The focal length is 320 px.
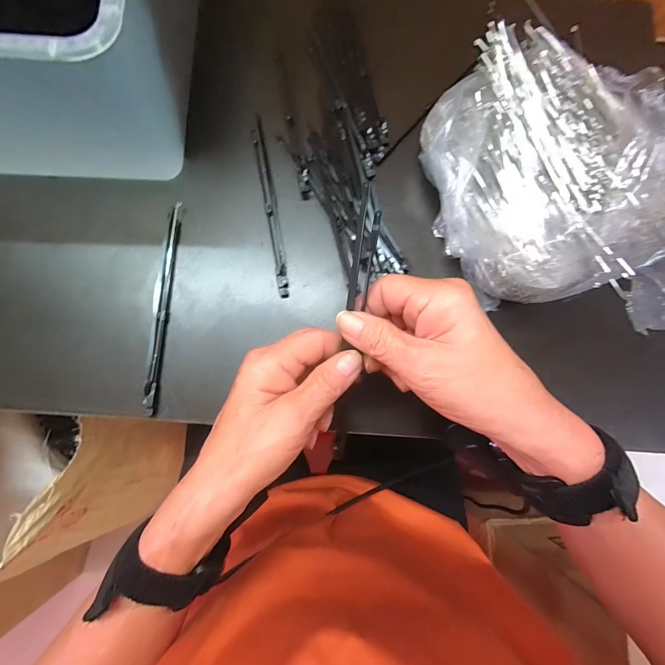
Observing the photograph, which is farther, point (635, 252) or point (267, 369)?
point (635, 252)

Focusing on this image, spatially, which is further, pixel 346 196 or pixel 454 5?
pixel 454 5

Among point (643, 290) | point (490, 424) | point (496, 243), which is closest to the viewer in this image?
point (490, 424)

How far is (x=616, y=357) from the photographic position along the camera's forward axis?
0.31 m

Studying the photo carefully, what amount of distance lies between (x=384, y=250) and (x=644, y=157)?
8.15 inches

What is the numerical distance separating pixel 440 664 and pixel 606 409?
27.5 centimetres

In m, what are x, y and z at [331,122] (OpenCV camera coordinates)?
(-0.001, -0.210, 0.316)

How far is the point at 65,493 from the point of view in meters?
0.38

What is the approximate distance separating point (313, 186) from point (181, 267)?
0.14 metres

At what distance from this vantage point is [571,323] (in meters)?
0.34

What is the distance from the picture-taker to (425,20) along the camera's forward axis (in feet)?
1.14

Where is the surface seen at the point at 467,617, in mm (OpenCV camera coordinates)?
(98, 207, 229)

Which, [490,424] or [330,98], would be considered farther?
[330,98]

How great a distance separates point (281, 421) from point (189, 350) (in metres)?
0.15

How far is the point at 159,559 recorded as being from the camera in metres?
0.17

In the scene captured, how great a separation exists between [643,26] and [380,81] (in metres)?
0.34

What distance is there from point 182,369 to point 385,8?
44.1cm

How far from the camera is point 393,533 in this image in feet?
1.10

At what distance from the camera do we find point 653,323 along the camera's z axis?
0.980ft

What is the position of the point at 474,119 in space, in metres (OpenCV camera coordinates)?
(0.124, -0.186, 0.275)

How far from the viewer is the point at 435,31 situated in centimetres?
34.1

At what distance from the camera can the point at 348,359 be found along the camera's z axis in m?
0.20

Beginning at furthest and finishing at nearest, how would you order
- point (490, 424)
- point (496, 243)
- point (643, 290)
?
point (643, 290) > point (496, 243) > point (490, 424)
